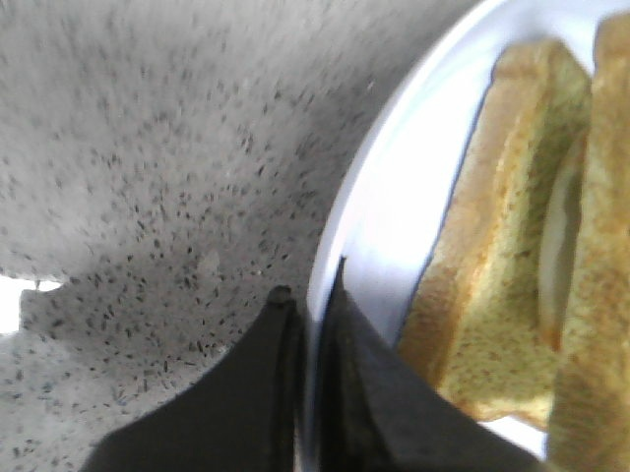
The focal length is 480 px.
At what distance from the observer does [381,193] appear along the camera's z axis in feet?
0.488

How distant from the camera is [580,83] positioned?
16.1 centimetres

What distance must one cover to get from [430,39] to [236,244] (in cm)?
11.2

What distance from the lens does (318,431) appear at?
0.107m

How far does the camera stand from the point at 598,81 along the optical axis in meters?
0.144

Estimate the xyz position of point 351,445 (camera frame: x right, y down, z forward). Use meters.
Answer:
(0.005, 0.033, 0.068)

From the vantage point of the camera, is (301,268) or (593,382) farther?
(301,268)

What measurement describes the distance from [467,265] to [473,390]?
0.134 ft

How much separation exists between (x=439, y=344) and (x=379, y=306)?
2.2cm

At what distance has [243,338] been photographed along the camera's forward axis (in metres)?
0.094

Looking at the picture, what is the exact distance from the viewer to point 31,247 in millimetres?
153

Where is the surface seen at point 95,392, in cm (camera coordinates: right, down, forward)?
(-7.2, 5.9, 16.0)

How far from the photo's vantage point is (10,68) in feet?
0.491

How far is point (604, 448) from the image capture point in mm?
111

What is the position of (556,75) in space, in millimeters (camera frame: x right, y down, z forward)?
(78, -45, 158)

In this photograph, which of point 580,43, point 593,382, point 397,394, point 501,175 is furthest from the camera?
point 580,43

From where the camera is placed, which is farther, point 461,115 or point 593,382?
point 461,115

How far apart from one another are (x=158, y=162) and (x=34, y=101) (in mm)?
41

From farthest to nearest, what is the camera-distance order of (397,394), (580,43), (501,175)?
(580,43), (501,175), (397,394)

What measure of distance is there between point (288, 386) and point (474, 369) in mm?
83

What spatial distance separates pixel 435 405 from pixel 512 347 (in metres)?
0.098

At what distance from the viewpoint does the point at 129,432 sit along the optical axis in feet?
0.199
